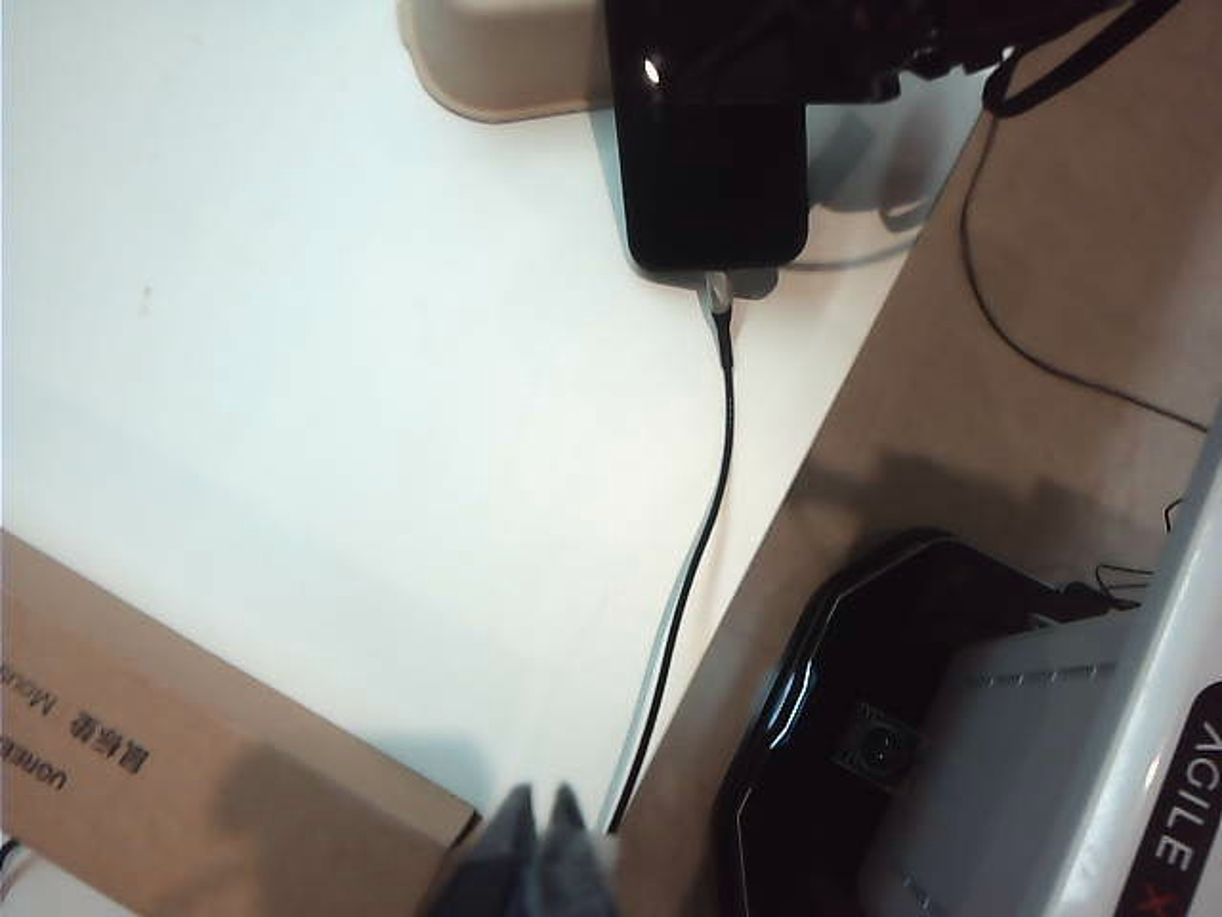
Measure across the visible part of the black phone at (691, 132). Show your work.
Real size: about 8.0 cm
Edge pixels: (616, 139), (803, 123)
Apparent size = sqrt((803 - 616)^2 + (139 - 123)^2) = 188 px
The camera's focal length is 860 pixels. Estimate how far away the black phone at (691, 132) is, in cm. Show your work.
Distance from the camera = focal length * real size / apparent size = 860 * 8.0 / 188 = 36.6 cm
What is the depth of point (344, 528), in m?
0.374
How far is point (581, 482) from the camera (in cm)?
38.2
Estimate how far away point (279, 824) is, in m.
0.289
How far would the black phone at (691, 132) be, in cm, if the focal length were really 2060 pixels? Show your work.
Distance from the camera = focal length * real size / apparent size = 2060 * 8.0 / 188 = 87.7 cm
